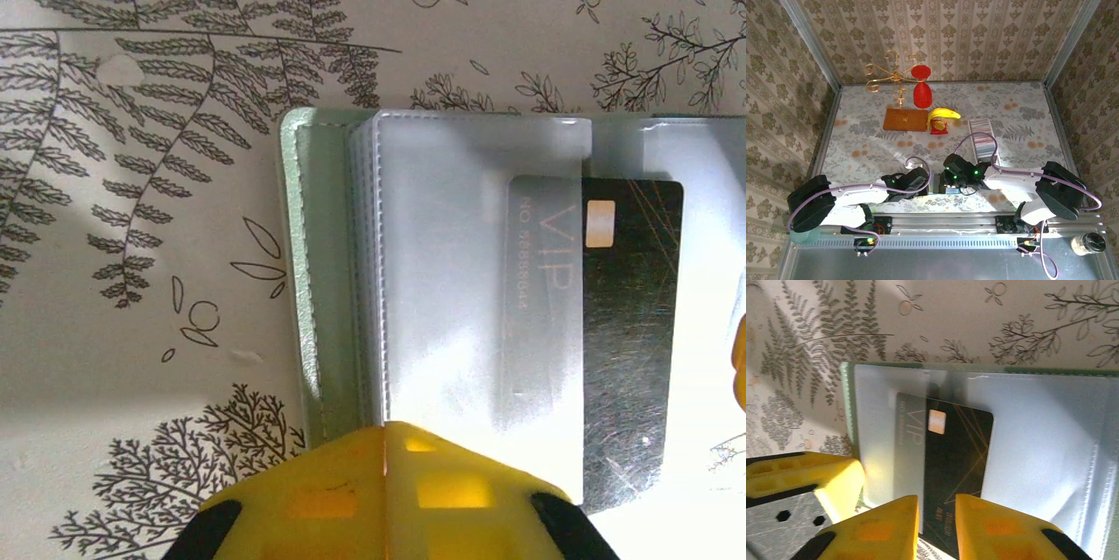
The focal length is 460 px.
Work out how much the end effector should move sideways and vertically to point at the card holder seen at (x=466, y=233). Give it in metres.
right by 0.017 meters and up by 0.040 meters

left or right to line up w/ the fern-printed table cover seen at (x=130, y=385)?
left

Teleop check: in the wrist view, should I jog up or down to line up with the fern-printed table cover seen at (x=130, y=385), and how far? Give it in metres.
up by 0.017 meters

